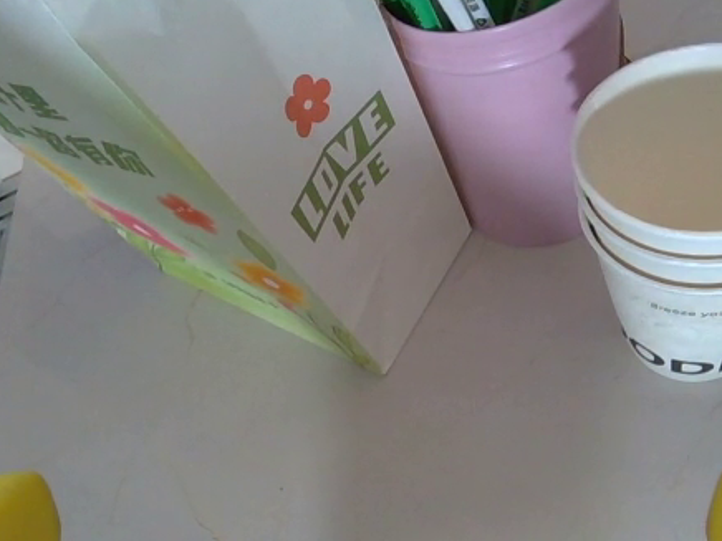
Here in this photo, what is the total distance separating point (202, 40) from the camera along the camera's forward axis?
0.21 metres

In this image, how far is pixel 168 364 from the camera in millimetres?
437

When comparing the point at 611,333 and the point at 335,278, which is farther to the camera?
the point at 611,333

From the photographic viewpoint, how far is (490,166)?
33.9 centimetres

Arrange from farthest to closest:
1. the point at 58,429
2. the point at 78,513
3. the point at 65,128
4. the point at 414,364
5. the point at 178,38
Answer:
the point at 58,429
the point at 78,513
the point at 414,364
the point at 65,128
the point at 178,38

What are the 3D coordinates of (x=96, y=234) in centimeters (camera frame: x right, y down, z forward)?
(-21.8, -3.0, 53.9)

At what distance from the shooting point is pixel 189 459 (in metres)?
0.39

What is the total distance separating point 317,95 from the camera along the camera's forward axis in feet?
0.88

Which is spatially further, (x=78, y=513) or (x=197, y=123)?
(x=78, y=513)

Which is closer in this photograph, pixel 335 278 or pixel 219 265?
pixel 335 278

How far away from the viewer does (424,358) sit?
0.37m

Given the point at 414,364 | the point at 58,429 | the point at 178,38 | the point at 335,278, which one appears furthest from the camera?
the point at 58,429

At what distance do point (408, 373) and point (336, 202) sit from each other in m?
0.12

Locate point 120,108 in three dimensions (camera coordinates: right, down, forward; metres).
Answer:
(-0.077, -0.052, 0.209)

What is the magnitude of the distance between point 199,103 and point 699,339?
21.6 centimetres

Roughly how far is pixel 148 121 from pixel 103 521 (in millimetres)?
281

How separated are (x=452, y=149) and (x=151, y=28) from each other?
0.615 ft

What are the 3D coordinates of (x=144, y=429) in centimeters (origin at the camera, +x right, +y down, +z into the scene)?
(-13.7, 10.1, 41.6)

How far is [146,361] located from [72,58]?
292 millimetres

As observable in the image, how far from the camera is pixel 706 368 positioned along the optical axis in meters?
0.29

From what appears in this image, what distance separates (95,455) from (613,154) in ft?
1.18

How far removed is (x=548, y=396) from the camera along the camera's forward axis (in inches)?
13.16

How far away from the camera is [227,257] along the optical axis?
31.2 centimetres
